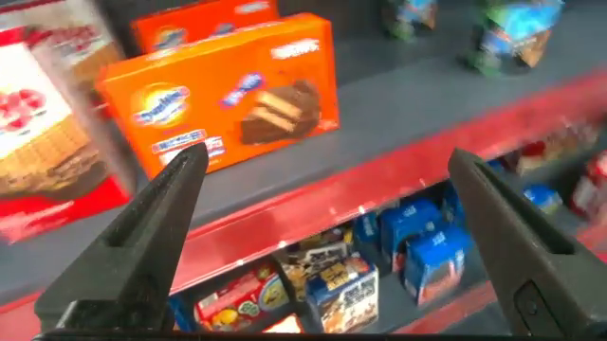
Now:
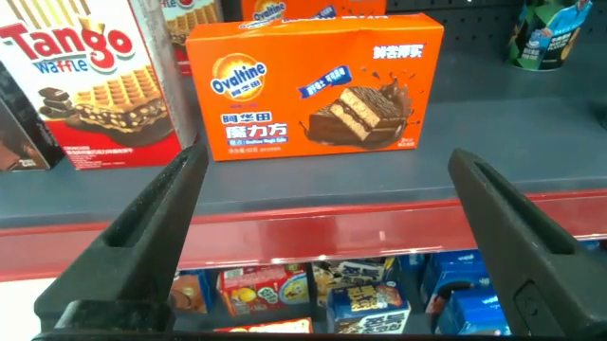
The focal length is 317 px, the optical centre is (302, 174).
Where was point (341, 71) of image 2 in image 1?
[254, 77]
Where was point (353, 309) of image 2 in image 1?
[330, 288]
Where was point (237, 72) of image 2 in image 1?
[163, 99]
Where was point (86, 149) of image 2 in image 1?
[21, 215]
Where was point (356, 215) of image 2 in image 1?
[304, 196]
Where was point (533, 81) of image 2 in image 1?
[413, 48]
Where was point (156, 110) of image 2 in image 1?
[90, 155]
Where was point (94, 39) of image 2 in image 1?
[3, 102]
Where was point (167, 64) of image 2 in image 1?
[86, 110]
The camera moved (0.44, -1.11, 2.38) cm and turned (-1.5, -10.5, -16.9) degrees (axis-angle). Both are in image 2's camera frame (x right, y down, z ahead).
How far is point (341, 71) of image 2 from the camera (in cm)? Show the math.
Match in image 1: (254, 77)
Lens distortion: small
Without the rotation = (254, 77) rotated by (1.5, 10.5, 16.9) degrees = (343, 67)
Shift in y = 67 − 71 = -4 px, too small to triangulate
Depth ≈ 20.7 cm
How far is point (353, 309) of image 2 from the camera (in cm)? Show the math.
Match in image 1: (330, 288)
Lens distortion: small
Without the rotation = (330, 288) rotated by (1.5, 10.5, 16.9) degrees = (355, 293)
Shift in y = 293 − 309 = -16 px
Pixels from centre = 293 − 174 = 119 px
Depth = (focal length × move down − pixels from centre × move ahead) ÷ shift = (317 × (-1.11) − 119 × 2.38) ÷ (-16) = (-351.87 − 283.22) ÷ (-16) = -635.09 ÷ (-16) = 39.7 cm
